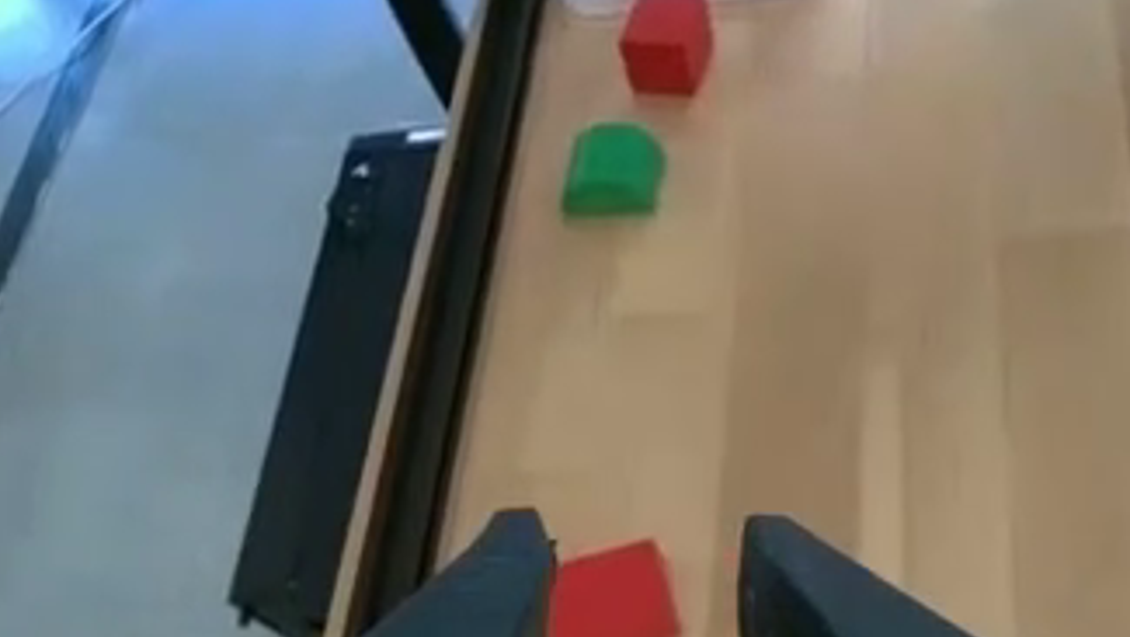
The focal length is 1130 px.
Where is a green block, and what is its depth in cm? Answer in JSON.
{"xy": [617, 168], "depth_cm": 45.1}
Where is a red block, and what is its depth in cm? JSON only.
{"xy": [610, 590], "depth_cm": 36.8}
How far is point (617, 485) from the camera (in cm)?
40.1
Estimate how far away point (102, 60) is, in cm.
209.9
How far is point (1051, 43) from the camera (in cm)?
44.4
